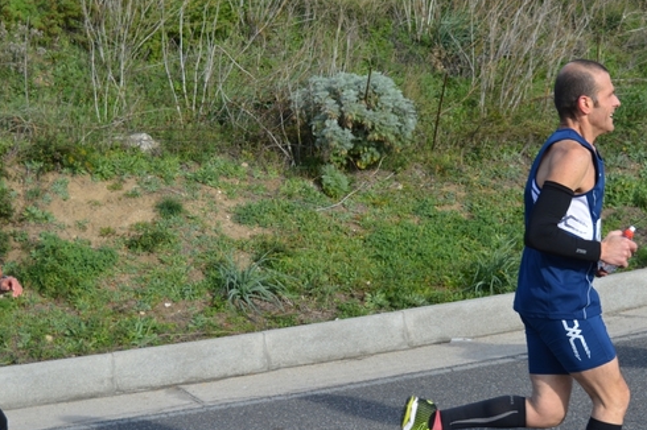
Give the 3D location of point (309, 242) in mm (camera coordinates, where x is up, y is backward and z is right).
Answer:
(-227, -8463, -116)

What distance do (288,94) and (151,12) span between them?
6.77 feet

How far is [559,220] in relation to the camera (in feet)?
12.2

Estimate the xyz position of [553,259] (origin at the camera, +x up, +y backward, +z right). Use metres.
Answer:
(-0.17, -3.86, 0.88)

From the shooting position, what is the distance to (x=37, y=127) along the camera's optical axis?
901 centimetres

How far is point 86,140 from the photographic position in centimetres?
909

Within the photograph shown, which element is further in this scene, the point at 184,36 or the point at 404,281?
the point at 184,36

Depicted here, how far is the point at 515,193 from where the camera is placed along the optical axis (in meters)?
9.70

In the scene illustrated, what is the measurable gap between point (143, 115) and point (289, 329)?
3.66 m

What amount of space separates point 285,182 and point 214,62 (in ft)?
6.09

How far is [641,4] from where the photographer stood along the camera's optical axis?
13.4 metres

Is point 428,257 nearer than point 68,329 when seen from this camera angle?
No

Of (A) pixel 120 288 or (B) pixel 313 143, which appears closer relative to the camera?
(A) pixel 120 288

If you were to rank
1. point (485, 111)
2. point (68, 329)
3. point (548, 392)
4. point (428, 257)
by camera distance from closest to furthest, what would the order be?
point (548, 392), point (68, 329), point (428, 257), point (485, 111)

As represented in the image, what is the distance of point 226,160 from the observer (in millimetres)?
9511

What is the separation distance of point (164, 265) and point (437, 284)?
218 centimetres

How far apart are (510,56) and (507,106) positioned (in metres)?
0.62

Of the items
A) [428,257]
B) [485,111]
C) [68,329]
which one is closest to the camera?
[68,329]

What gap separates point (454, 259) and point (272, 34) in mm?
4090

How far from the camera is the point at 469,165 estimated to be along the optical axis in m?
10.1

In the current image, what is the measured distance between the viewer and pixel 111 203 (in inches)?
337

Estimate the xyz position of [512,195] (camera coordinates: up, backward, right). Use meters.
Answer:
(0.18, -9.63, 1.81)

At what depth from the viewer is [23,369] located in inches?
251
